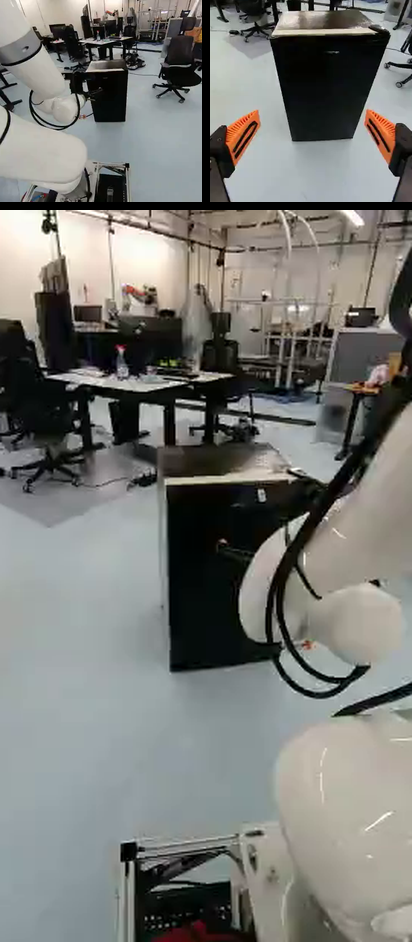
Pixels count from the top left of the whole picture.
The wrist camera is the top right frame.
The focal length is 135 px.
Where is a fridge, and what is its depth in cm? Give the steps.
Pixel: (327, 83)
Edges: (278, 76), (375, 75)
Apparent span = √((375 - 278)² + (76 - 75)²) = 97 px
True span ≈ 45.9 cm
Distance = focal length · true span / apparent span = 135 · 45.9 / 97 = 63.9 cm
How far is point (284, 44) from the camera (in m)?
0.529
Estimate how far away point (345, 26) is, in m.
0.603
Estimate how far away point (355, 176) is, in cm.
83.0
